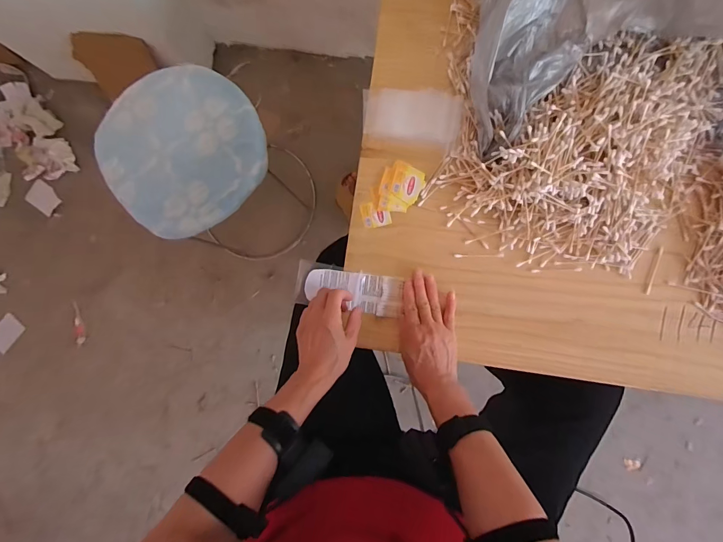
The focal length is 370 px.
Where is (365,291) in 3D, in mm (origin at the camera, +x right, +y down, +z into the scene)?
(6, 32, 552)

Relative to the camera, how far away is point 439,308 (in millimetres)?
531

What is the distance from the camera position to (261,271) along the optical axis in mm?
1065

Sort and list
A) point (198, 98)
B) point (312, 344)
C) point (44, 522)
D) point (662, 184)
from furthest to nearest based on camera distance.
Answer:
point (44, 522), point (198, 98), point (662, 184), point (312, 344)

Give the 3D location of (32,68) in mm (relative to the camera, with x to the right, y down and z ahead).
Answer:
(-922, -566, 1034)

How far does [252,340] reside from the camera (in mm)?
1083

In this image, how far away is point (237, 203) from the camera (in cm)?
67.2

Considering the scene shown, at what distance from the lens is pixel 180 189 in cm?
65.9

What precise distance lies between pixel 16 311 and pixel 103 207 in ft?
1.42

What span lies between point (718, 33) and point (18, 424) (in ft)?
5.79

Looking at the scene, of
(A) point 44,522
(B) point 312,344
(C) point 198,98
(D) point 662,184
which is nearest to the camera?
(B) point 312,344

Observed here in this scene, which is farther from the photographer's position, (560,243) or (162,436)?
(162,436)

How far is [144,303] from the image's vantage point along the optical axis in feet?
3.55

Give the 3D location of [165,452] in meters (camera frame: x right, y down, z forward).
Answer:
(-0.576, 0.536, 1.087)

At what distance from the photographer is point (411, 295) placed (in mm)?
535

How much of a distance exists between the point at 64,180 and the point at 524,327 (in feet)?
4.27

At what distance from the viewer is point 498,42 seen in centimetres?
46.0

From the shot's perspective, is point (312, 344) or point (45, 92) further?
point (45, 92)

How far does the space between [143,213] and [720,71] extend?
0.92 m

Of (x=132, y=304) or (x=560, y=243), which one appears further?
(x=132, y=304)

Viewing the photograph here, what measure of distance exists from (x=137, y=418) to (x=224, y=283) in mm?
487

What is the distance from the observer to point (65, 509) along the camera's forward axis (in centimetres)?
106.2

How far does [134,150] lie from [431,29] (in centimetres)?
54.6
